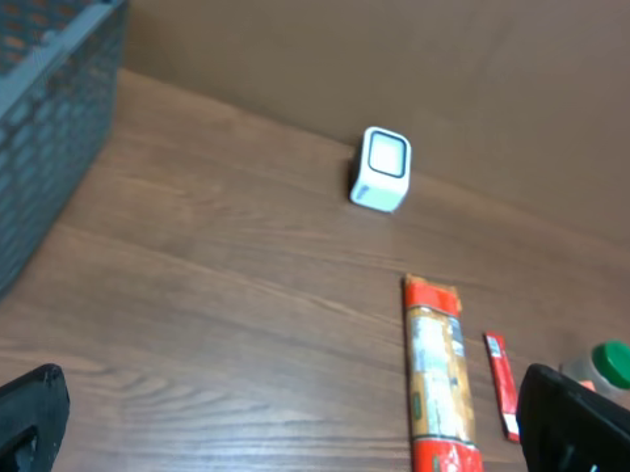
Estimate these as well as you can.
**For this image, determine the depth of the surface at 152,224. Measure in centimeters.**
57.5 cm.

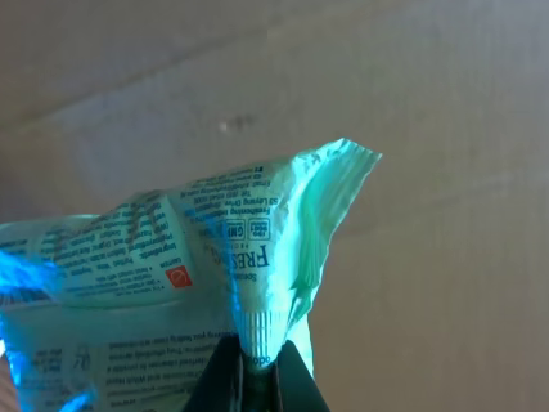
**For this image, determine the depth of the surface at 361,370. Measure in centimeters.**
33.9 cm.

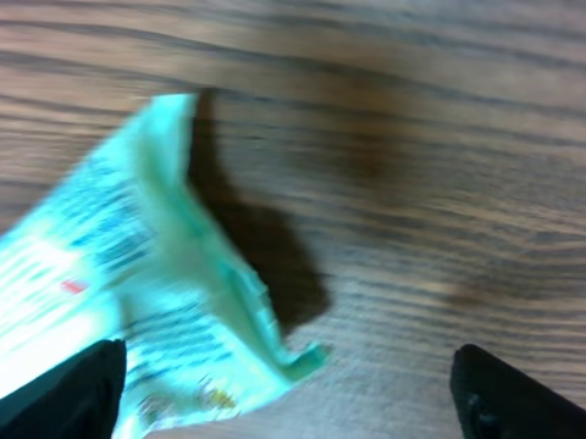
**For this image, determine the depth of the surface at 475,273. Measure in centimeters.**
10.5 cm.

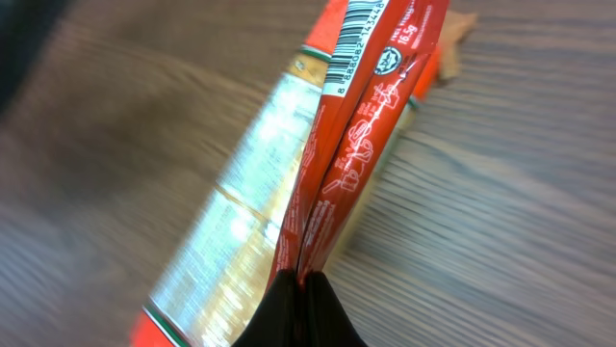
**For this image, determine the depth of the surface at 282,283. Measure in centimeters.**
8.2 cm.

